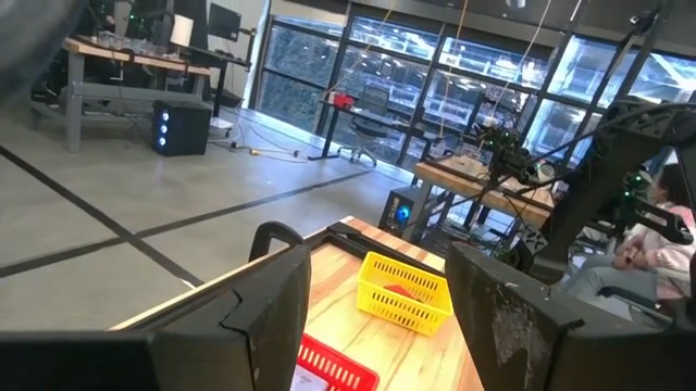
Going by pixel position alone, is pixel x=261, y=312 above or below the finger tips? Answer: below
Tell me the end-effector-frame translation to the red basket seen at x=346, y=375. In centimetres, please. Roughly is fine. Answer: left by 2 / down by 25 / forward by 19
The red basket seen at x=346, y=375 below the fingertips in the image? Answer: yes
